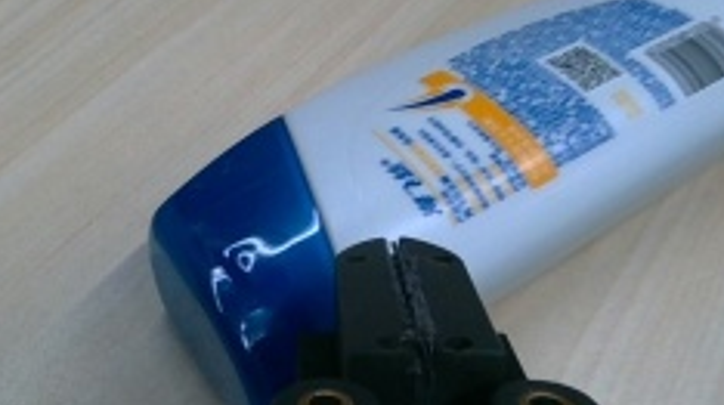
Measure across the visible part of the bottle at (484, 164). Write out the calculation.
Physical size: about 5.4 cm
Opposite edges: (420, 47), (541, 269)
Size in the image = sqrt((541 - 420)^2 + (269 - 47)^2) = 253 px
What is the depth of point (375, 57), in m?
0.19
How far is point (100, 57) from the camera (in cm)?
17.4
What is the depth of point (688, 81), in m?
0.15
